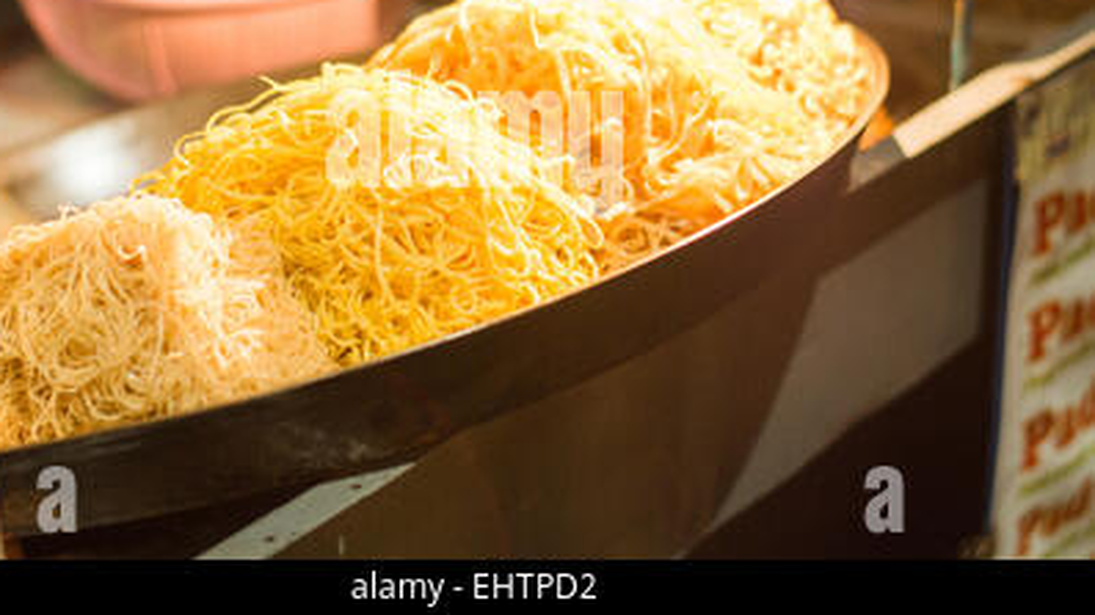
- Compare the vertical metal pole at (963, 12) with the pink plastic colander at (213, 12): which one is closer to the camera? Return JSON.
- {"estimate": "vertical metal pole"}
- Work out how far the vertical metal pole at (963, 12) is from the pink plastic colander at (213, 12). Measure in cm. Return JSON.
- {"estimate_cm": 66.0}
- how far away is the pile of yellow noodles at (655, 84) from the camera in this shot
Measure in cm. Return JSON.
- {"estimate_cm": 120.2}
